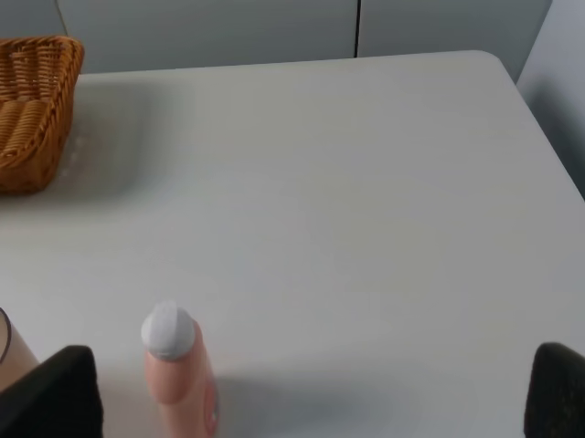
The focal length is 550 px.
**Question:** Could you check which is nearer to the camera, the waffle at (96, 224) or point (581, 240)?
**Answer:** I can't see the waffle here.

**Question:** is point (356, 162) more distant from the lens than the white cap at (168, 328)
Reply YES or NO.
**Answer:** YES

